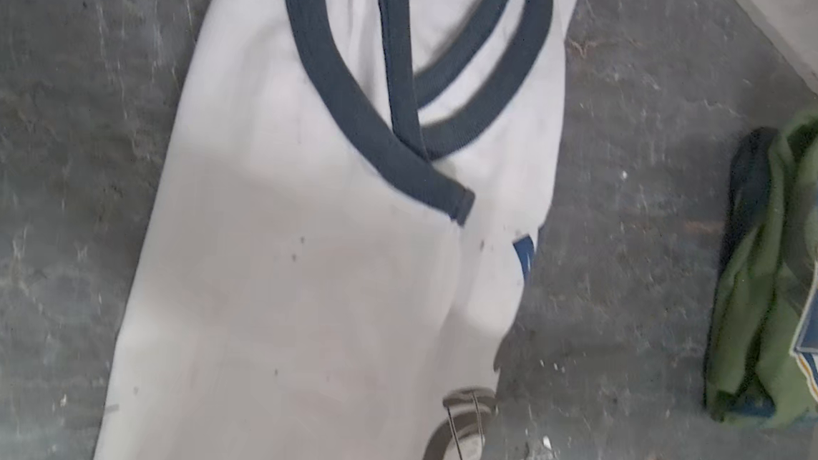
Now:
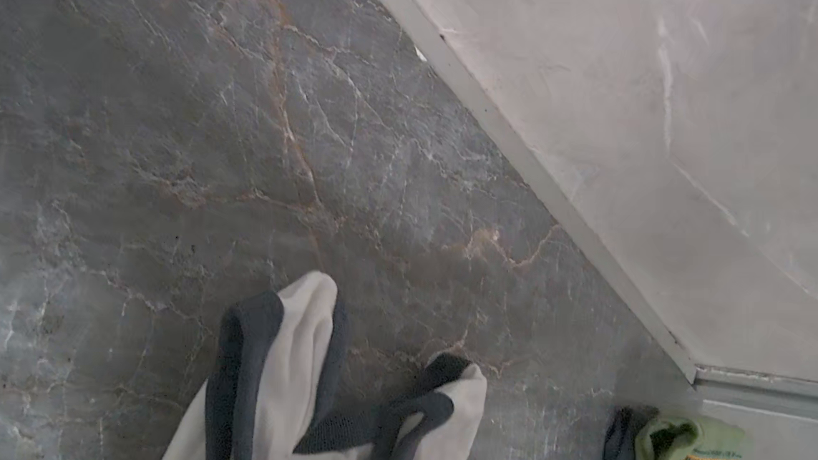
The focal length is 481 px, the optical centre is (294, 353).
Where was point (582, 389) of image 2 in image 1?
[692, 96]
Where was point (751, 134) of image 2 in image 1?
out of view
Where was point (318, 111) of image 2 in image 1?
out of view
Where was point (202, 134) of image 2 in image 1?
out of view
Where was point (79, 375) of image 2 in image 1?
out of view
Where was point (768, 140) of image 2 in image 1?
out of view
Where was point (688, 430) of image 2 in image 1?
out of view
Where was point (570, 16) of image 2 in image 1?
out of view
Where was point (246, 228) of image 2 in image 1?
out of view
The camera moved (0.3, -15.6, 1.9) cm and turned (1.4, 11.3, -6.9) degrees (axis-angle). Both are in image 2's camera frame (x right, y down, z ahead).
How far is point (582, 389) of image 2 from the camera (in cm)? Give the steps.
In image 1: (692, 96)
Lens distortion: small, but non-square pixels can throw off triangulation
Depth ≈ 37.2 cm
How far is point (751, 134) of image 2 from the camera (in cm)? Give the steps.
In image 1: out of view, so can't triangulate
Depth ≈ 26.6 cm
